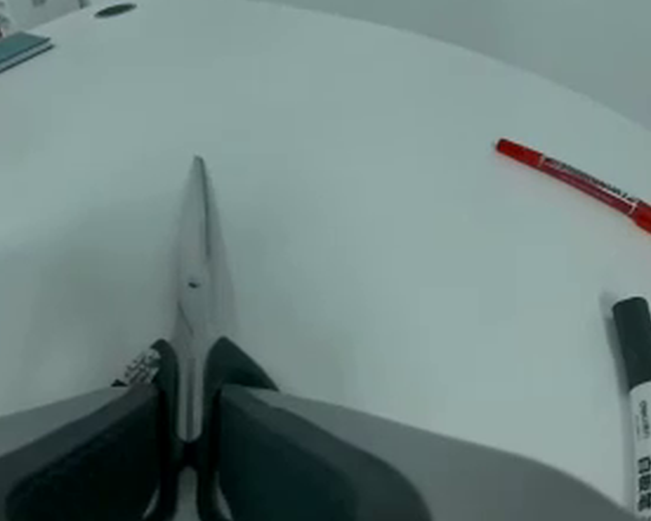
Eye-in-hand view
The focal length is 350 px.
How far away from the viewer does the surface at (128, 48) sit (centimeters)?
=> 29.9 centimeters.
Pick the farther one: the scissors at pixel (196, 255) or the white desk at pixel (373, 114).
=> The white desk.
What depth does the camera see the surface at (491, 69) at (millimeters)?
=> 314 millimeters.
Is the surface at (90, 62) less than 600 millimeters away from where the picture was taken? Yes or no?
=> Yes.
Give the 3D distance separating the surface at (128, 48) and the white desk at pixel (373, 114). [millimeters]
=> 276 millimeters.
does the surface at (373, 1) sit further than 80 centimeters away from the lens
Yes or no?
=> No.
